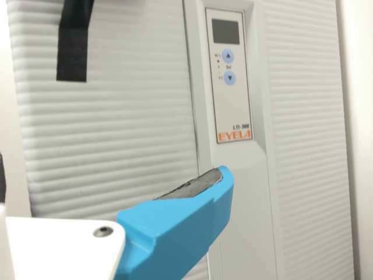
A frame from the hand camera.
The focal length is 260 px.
Tell me how far into the scene the incubator door seen at x=111, y=134 sits, measured from the camera. Tell me briefly.
Close to 6.2 inches.
Which lies at the greater depth: pixel x=322, y=188 or the control panel seen at x=233, y=105? Tell me briefly.
The more distant is pixel x=322, y=188.
distance the control panel seen at x=233, y=105 and the incubator door seen at x=111, y=134
Tell me briefly.
Roughly 3.5 inches.
